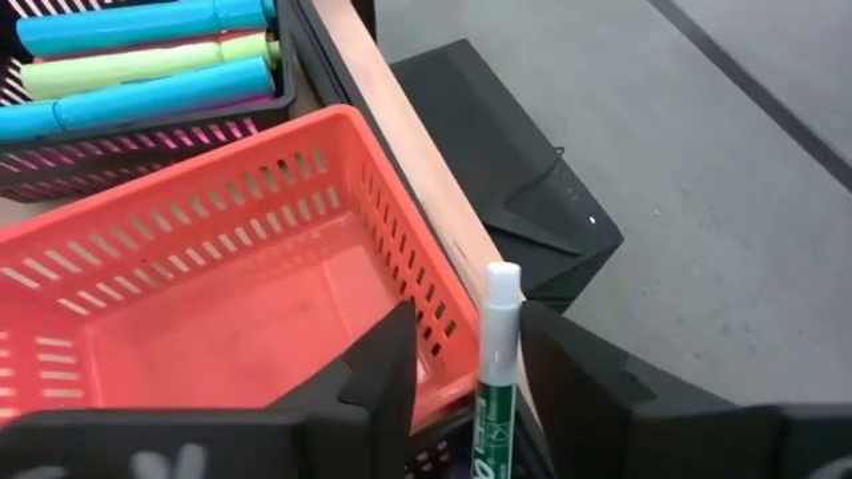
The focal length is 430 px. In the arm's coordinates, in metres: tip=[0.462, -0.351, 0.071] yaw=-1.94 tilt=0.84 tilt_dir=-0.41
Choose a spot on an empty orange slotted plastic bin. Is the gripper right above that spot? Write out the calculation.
Empty orange slotted plastic bin: pixel (200, 266)
Where the gripper would land: (456, 344)
Error right in the picture ≈ -0.106 m
Error up in the picture ≈ 0.041 m
Picture right, in the arm's axes = (cos(yaw), sin(yaw)) = (cos(-1.94), sin(-1.94)) = (-0.361, -0.933)
Picture up, in the arm's axes = (-sin(yaw), cos(yaw)) = (0.933, -0.361)
Move = error right * picture right + error up * picture up = -0.106 * (-0.361, -0.933) + 0.041 * (0.933, -0.361) = (0.077, 0.084) m
Goal = tip + move = (0.462, -0.351) + (0.077, 0.084) = (0.539, -0.267) m
Length of the move = sqrt(0.077^2 + 0.084^2) = 0.114 m
Lined up (within 0.02 m)? 0.114 >= 0.02, so no
